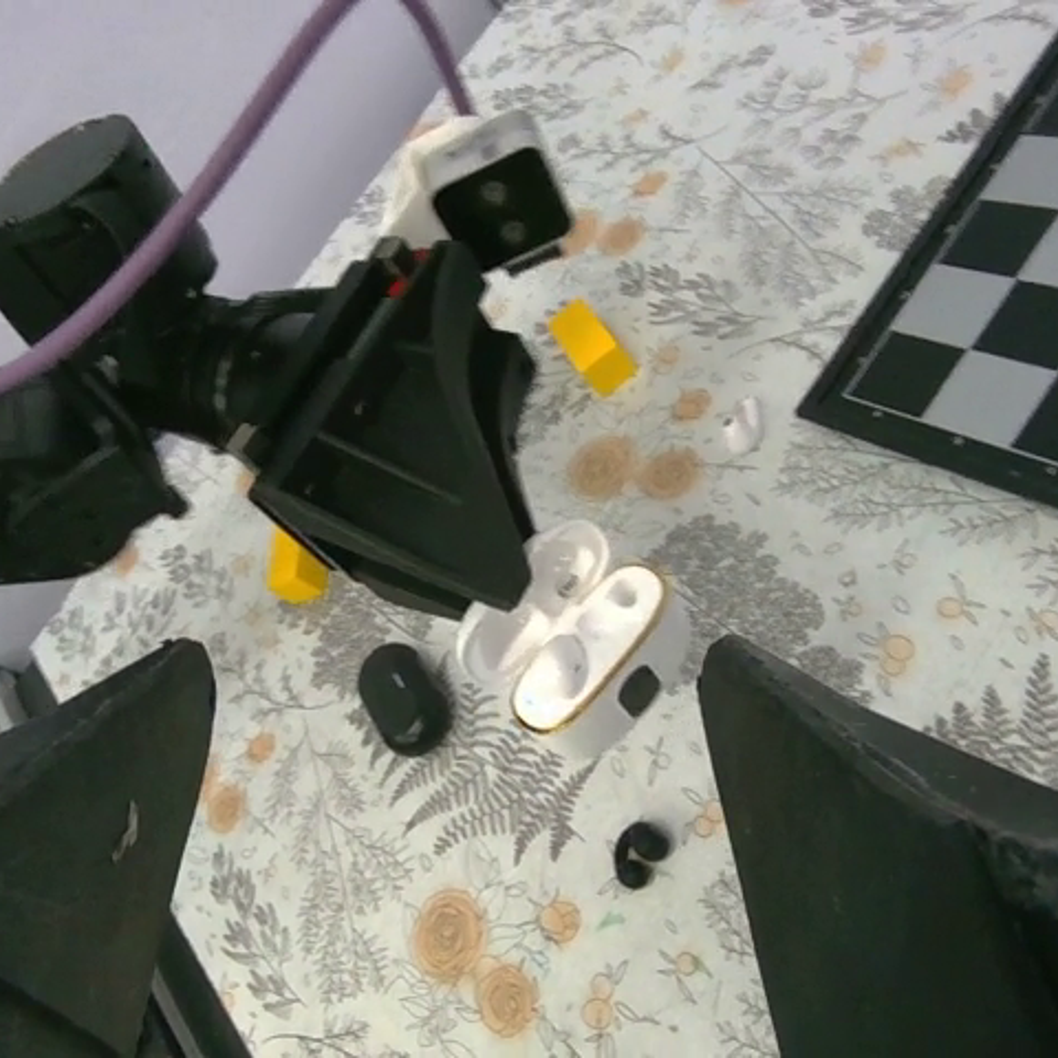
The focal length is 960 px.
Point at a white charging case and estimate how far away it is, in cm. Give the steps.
Location: (578, 655)
Edges: (511, 715), (642, 565)
Apparent span = sqrt((642 - 511)^2 + (715 - 565)^2) = 199 px
Physical span: about 5.2 cm
Depth = focal length * physical span / apparent span = 960 * 5.2 / 199 = 25.1 cm
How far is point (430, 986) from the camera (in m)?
0.42
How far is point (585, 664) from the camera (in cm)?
24.7
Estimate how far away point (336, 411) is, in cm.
27.9
